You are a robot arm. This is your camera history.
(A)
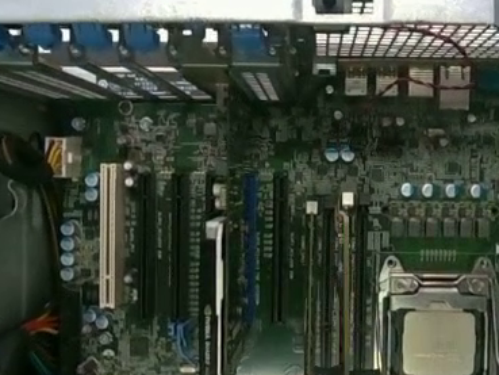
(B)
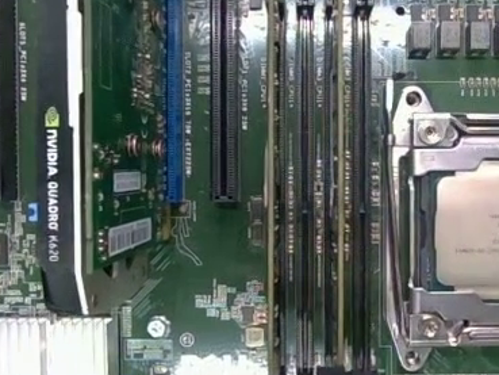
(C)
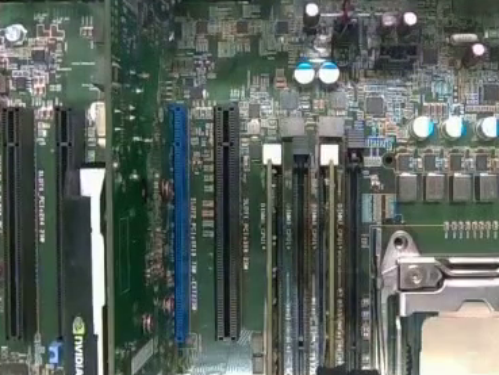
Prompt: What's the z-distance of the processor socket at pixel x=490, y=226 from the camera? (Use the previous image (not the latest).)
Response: 18.0 centimetres

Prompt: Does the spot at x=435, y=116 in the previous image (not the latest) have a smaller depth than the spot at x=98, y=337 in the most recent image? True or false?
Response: false

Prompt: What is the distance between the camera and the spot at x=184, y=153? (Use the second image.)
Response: 19.9 centimetres

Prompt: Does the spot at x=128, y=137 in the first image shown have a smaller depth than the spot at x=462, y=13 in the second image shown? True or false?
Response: false

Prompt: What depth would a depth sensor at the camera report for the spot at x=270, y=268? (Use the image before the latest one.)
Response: 19.1 centimetres

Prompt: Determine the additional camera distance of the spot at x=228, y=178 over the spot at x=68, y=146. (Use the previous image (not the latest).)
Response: 5.8 centimetres

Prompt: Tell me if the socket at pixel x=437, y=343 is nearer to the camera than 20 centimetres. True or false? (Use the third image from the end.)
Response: false

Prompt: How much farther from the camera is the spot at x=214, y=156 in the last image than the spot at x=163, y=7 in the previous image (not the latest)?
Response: 2.8 centimetres

